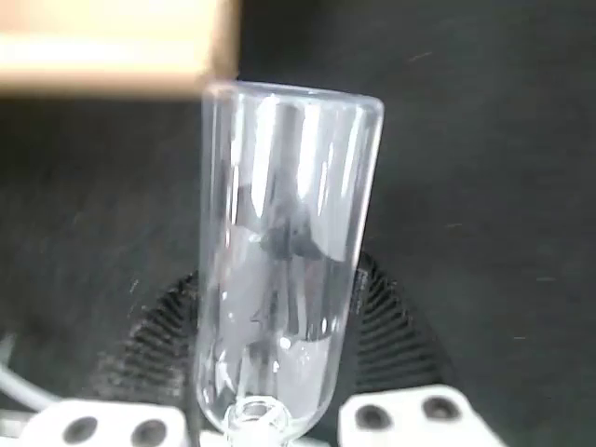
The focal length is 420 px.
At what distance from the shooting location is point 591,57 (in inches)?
5.70

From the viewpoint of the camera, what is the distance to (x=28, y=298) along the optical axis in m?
0.16

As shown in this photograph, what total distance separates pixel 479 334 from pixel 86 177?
0.16 metres

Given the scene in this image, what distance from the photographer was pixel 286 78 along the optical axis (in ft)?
0.48

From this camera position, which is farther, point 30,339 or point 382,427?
point 30,339

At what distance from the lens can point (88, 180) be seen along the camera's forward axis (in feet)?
0.50

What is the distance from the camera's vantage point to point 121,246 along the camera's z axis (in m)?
0.16

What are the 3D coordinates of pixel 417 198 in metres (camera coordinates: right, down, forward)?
(0.046, -0.007, 0.155)

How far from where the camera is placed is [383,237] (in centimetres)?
15.8

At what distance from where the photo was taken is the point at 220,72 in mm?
143

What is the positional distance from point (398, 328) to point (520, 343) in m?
0.10

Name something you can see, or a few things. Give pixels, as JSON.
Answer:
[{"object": "clear bottle", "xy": [278, 261]}]

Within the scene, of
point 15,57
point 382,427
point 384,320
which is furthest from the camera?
point 15,57

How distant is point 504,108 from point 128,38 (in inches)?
5.12

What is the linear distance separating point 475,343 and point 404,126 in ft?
0.30

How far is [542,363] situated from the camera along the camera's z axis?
170mm

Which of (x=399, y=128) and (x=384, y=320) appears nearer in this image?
(x=384, y=320)

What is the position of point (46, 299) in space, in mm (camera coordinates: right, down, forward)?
(-93, 30, 161)
